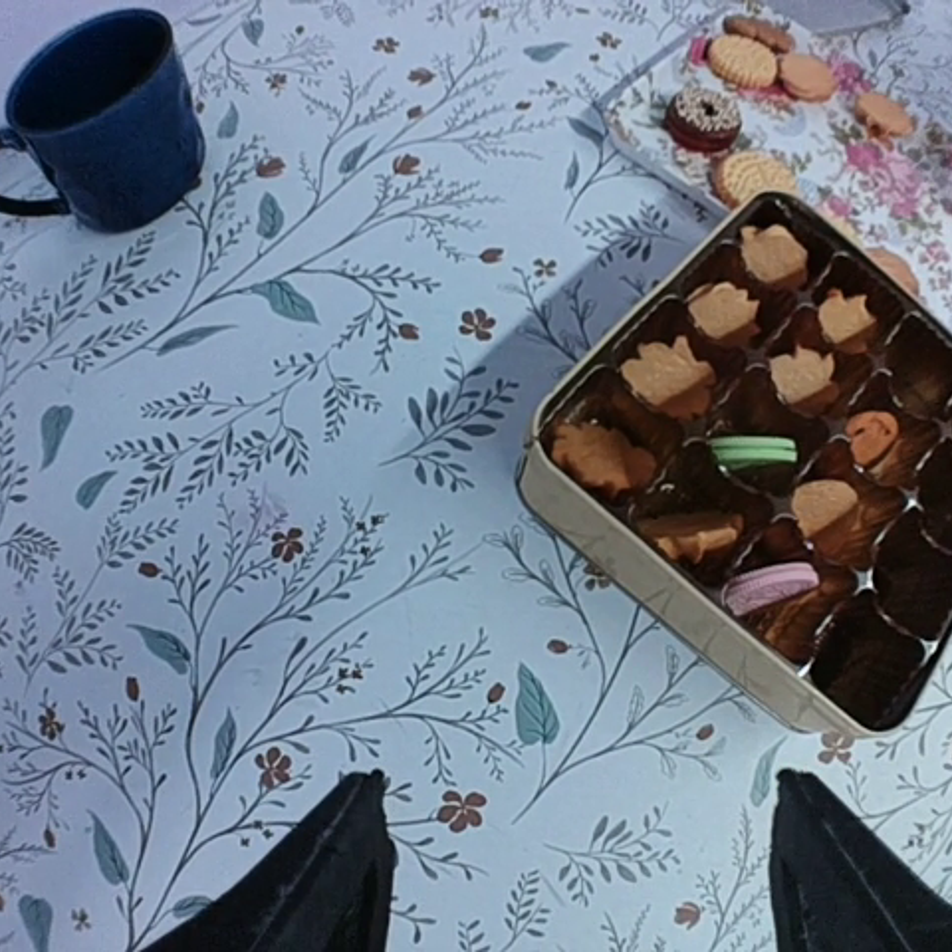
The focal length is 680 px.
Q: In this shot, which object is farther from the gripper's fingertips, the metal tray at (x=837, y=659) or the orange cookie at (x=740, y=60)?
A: The orange cookie
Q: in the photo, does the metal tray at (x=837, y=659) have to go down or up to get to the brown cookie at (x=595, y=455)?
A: Up
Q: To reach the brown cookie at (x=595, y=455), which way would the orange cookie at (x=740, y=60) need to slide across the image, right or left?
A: Left
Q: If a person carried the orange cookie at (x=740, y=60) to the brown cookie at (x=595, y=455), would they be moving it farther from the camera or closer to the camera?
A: Closer
